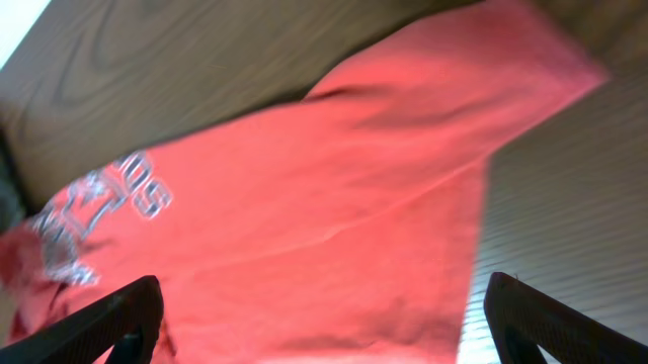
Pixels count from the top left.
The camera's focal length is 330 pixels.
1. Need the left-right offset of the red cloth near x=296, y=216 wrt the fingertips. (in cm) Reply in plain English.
Should be 2.3cm to the left.
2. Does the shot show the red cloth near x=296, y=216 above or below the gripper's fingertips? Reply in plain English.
The red cloth near x=296, y=216 appears above the gripper's fingertips in the shot.
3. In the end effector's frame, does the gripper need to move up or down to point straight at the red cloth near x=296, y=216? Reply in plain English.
Shift down.
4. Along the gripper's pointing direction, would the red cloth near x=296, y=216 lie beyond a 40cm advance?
no
